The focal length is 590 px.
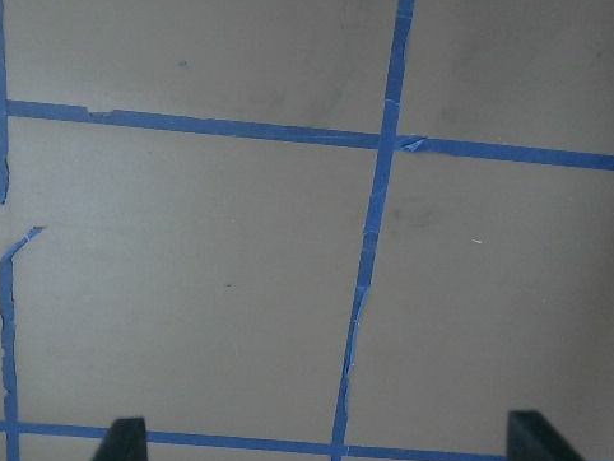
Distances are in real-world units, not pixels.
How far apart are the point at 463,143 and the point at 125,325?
0.261m

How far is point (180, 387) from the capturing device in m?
0.434

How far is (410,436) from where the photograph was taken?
0.461 m

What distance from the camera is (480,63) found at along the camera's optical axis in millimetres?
368

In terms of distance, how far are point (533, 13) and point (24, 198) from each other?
1.114 ft

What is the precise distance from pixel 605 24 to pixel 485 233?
0.483 feet

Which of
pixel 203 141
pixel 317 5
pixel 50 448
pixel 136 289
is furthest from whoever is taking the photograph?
pixel 50 448

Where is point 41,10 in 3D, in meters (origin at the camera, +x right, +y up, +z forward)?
(-0.158, 0.131, 0.340)

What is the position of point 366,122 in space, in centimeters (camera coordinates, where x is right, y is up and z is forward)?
(3.7, 6.8, 37.6)

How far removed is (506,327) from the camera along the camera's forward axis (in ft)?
1.423

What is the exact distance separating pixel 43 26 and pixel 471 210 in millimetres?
294

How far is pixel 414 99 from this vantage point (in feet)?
1.224

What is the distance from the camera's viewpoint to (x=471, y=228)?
406 mm

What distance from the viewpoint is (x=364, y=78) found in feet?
1.202

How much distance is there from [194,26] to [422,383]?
29.7 cm

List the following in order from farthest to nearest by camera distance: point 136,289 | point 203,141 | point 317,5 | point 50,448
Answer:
point 50,448, point 136,289, point 203,141, point 317,5

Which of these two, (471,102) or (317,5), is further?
(471,102)

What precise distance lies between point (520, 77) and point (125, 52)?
24.4cm

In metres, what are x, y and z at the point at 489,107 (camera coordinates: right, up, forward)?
(0.115, 0.078, 0.378)

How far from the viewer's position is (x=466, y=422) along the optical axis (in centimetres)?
46.0

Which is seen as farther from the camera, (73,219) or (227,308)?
(227,308)

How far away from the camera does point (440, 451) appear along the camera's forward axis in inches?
18.41

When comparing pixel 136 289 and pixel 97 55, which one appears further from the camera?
pixel 136 289
